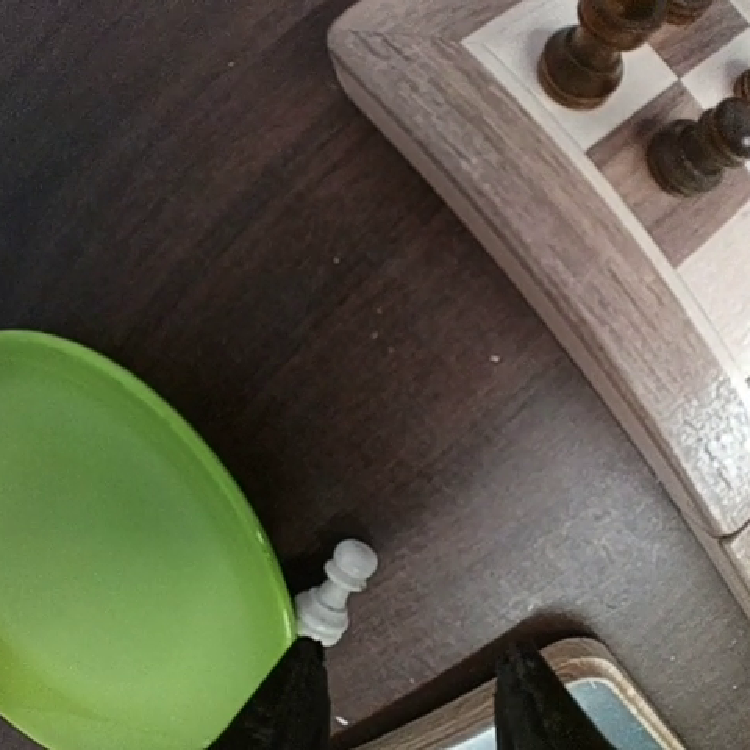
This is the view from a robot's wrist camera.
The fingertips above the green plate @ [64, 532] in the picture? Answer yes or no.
no
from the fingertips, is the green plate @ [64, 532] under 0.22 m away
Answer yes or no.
yes
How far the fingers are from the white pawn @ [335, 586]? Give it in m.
0.040 m
